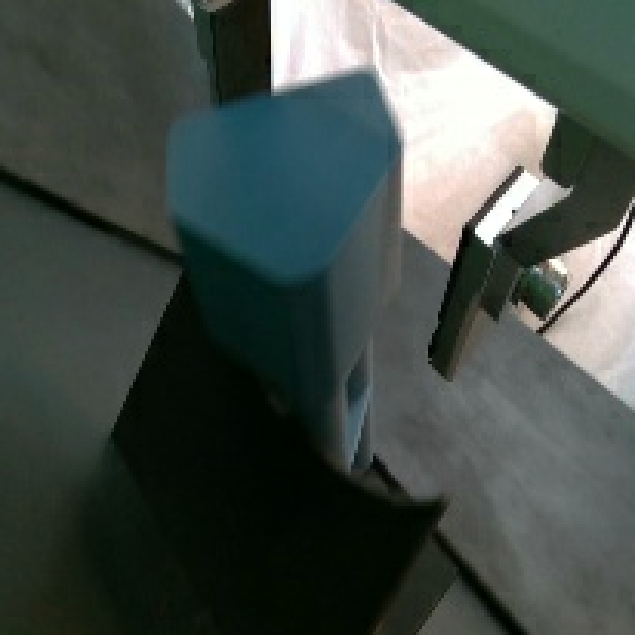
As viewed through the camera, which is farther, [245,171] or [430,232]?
[430,232]

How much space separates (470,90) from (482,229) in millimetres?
613

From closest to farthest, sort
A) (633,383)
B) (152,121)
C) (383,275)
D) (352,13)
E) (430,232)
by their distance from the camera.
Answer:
1. (383,275)
2. (152,121)
3. (633,383)
4. (430,232)
5. (352,13)

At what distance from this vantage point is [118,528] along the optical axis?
164 millimetres

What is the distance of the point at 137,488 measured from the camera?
0.186m

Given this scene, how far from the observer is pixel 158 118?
0.446m

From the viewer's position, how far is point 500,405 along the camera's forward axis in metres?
0.411

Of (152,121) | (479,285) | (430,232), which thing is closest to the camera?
(479,285)

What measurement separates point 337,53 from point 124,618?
0.762m

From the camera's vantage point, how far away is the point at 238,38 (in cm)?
13.8

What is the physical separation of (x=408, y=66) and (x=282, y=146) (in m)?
0.660

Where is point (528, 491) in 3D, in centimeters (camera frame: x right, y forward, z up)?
(16.0, 36.7, -9.9)

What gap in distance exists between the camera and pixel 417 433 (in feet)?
1.288

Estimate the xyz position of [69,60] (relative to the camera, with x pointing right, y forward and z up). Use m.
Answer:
(-0.195, 0.373, 0.152)

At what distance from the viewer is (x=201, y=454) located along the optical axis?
6.90 inches

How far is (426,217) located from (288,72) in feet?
1.133

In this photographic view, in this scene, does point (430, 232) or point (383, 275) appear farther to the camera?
point (430, 232)

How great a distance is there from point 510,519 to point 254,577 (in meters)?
0.259

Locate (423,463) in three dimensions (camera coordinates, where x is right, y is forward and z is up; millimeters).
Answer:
(83, 377, -86)

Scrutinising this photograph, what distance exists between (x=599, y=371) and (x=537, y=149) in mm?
203

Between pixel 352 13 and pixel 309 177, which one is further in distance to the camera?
pixel 352 13

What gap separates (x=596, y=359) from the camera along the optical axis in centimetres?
52.0

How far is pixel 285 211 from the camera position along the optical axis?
4.57 inches
